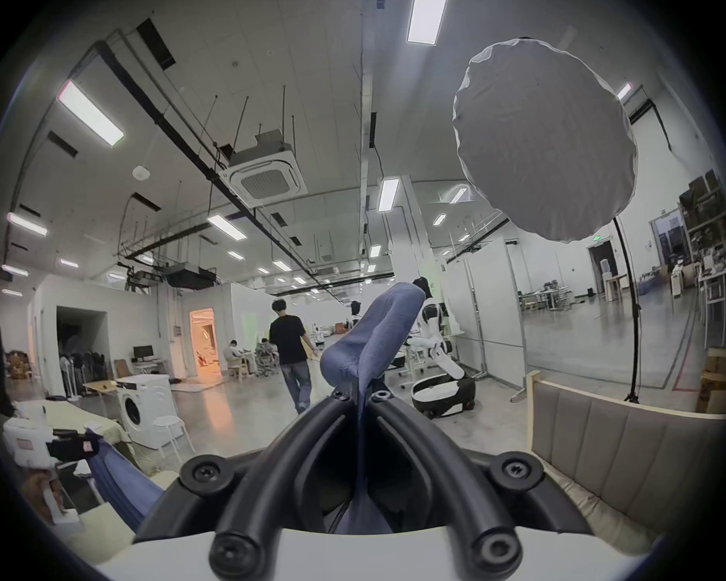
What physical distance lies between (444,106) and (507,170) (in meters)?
4.710

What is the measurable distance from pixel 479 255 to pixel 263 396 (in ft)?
15.422

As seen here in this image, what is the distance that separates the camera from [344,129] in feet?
13.612

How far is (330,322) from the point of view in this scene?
7.797 metres

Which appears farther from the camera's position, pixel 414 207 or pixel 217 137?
pixel 414 207

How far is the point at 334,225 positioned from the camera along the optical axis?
815.0 centimetres

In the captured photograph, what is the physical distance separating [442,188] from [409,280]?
372.0 cm

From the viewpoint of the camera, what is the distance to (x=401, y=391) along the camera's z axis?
3226 mm

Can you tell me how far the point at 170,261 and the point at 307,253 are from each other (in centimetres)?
555.2

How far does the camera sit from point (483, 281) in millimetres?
2660

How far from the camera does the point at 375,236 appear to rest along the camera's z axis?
295.12 inches

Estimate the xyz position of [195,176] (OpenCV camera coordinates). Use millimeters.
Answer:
(-4220, -2875, 4030)

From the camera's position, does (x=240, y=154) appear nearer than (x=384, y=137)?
Yes

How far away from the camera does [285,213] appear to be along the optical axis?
7110mm

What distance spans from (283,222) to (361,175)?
4.250 meters

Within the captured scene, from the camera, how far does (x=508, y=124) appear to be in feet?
1.855

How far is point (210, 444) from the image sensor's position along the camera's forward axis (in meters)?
1.861

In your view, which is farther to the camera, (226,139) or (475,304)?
(226,139)

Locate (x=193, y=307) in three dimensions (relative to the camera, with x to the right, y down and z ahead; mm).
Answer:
(-6118, 615, 6436)

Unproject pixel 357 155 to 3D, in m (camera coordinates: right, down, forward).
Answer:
(-0.131, -3.525, 5.098)

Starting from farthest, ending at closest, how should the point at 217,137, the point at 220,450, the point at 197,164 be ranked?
the point at 217,137 → the point at 197,164 → the point at 220,450

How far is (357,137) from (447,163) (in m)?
3.012

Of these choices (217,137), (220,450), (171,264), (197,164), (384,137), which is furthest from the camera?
(171,264)
